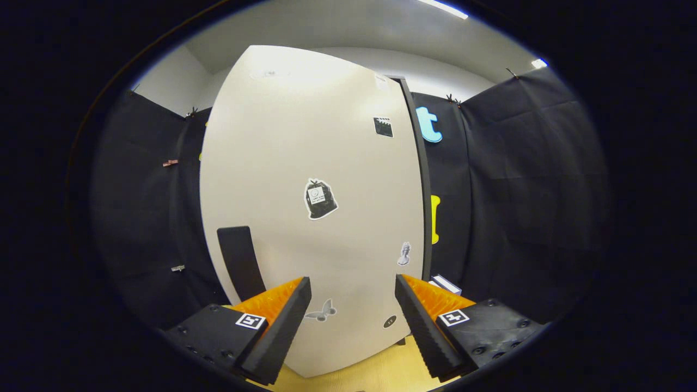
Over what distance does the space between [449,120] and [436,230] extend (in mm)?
792

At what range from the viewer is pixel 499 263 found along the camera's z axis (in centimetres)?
70.6

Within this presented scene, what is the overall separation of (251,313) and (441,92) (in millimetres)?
1418

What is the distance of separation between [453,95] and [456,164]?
63.5 cm

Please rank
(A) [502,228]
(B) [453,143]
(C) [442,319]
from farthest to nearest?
(B) [453,143] > (A) [502,228] > (C) [442,319]

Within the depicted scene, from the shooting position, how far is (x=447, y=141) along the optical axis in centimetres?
89.2

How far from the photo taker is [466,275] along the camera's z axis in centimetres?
90.6

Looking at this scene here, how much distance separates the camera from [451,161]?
0.897 m

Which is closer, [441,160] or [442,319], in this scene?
[442,319]

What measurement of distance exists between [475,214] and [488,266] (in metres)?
0.382

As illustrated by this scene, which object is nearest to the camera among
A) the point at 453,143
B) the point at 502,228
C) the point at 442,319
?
the point at 442,319

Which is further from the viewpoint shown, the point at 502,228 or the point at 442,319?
the point at 502,228

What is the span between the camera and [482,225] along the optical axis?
85.4 cm

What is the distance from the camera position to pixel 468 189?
91.9 cm

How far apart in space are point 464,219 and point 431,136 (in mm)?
587

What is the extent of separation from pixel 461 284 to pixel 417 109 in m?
1.302

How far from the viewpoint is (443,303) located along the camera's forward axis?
0.281ft

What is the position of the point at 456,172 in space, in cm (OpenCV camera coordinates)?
(60.0, -20.2, 90.3)

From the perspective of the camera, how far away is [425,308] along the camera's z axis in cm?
8.7

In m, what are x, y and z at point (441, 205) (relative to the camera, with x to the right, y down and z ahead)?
(0.484, 0.015, 0.894)

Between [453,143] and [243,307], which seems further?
[453,143]

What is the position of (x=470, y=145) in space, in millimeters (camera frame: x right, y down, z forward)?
(739, -416, 895)

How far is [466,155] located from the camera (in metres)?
0.913
